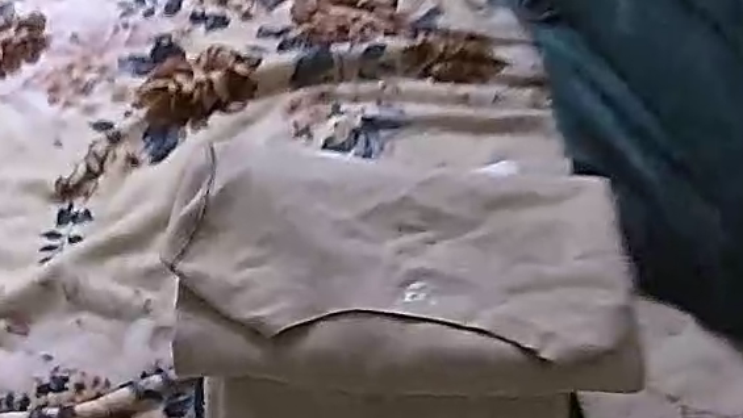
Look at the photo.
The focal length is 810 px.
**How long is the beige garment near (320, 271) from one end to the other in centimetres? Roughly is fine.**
28

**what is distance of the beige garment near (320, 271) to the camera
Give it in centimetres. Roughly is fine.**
46

